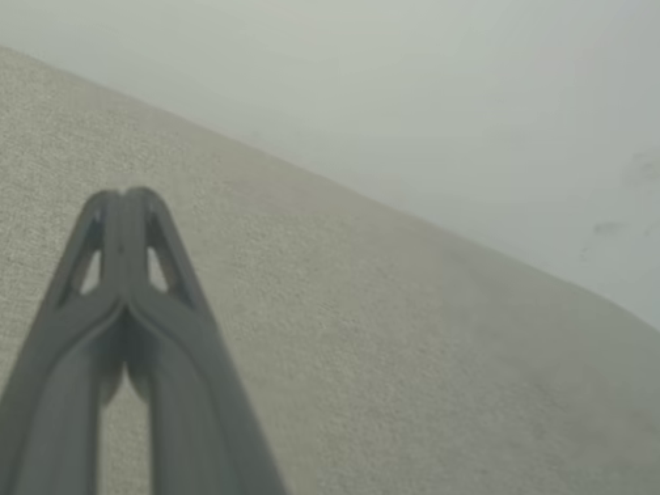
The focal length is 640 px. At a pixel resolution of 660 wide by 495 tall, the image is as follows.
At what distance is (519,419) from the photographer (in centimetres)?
40.5

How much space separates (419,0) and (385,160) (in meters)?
0.185

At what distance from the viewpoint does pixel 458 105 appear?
74.6cm

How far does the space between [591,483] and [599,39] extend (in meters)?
0.509

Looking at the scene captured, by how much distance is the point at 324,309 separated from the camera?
14.47 inches

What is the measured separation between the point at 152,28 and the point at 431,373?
0.403 m

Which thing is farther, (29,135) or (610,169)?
(610,169)

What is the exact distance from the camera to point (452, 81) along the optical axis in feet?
2.376

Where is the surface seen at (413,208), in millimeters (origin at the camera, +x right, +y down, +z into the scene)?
(96, -50, 823)

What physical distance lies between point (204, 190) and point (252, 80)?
11.58 inches

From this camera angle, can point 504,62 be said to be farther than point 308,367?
Yes

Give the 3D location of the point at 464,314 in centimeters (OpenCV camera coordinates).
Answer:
(8.5, 4.2, 47.2)

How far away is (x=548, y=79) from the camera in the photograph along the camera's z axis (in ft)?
2.489

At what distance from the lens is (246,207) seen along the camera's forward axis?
0.405 meters

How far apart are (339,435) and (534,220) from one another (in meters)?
0.646

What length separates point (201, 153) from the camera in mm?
431

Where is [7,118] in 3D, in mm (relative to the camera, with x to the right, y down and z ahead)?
(-176, -71, 322)

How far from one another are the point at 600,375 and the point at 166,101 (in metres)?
0.434

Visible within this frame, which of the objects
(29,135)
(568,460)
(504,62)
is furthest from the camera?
(504,62)

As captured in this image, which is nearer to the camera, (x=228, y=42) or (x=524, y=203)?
(x=228, y=42)

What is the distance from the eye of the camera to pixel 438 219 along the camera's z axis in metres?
0.845

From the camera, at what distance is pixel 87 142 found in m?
0.352

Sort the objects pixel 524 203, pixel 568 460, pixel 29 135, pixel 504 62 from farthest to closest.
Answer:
pixel 524 203 → pixel 504 62 → pixel 568 460 → pixel 29 135
